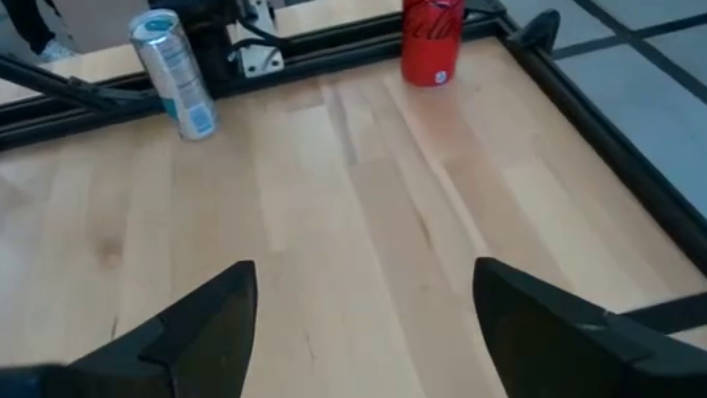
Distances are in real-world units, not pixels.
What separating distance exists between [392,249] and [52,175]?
1.331ft

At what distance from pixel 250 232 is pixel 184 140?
6.69 inches

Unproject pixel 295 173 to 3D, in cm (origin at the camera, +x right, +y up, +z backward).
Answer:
(-6.2, 2.7, -45.1)

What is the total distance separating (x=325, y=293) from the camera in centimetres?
36.0

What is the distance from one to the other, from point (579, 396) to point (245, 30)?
1.907ft

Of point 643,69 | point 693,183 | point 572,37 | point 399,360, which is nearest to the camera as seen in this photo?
point 399,360

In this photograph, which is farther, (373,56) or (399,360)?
(373,56)

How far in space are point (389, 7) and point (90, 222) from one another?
496 millimetres

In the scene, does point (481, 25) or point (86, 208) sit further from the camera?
point (481, 25)

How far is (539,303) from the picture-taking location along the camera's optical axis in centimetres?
7.8

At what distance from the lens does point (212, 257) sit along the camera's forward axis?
0.390 m

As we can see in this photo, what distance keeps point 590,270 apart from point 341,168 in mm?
243

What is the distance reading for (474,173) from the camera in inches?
17.02

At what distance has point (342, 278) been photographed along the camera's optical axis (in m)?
0.368

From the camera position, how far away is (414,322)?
0.340 m

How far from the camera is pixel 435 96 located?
510 mm

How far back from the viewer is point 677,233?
36.6 cm

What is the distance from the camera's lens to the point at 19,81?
456mm

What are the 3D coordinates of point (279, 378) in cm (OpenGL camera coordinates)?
(-5.6, -13.7, -31.8)

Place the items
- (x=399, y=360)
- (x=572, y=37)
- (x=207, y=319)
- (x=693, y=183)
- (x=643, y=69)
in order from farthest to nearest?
1. (x=572, y=37)
2. (x=643, y=69)
3. (x=693, y=183)
4. (x=399, y=360)
5. (x=207, y=319)

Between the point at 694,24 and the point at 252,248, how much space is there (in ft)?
7.471

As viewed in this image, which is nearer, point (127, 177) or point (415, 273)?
point (415, 273)

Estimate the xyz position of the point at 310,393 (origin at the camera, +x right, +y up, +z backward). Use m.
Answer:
(-0.032, -0.144, -0.310)
